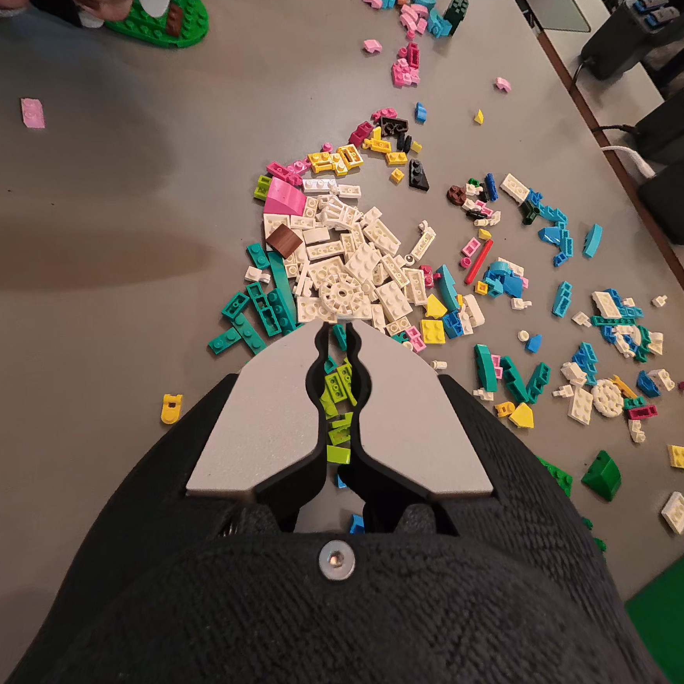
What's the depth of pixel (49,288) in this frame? ~15.6 centimeters
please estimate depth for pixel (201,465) ~6.9 centimeters
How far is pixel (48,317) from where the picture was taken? ~15.2 centimeters
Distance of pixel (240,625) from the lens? ~4.3 centimeters
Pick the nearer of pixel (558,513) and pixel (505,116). Pixel (558,513)
